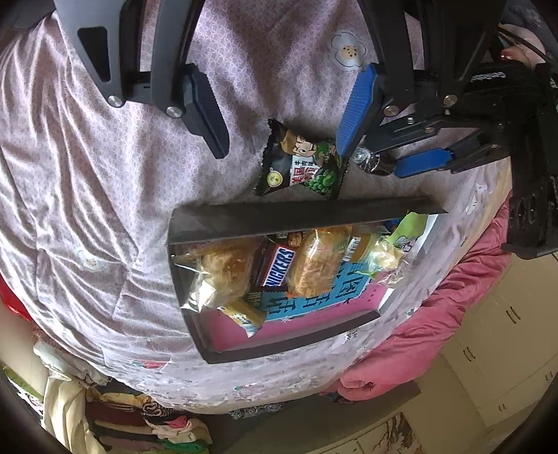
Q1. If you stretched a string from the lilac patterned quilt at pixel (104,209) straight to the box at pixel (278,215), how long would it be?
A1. 13.5cm

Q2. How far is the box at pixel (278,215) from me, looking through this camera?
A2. 14.9cm

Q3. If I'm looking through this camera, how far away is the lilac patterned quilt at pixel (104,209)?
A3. 12.2cm

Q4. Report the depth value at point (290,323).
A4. 28.3cm

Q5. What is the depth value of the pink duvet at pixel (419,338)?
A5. 56.9cm

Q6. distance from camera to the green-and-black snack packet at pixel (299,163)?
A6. 13.2cm

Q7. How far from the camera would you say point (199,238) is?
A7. 12.0cm

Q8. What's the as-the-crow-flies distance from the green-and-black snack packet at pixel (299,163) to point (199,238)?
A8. 7.7cm

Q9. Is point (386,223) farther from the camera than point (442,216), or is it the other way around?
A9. Point (442,216)

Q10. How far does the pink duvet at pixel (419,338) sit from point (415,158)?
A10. 72.4cm

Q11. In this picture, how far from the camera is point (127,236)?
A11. 14.2cm

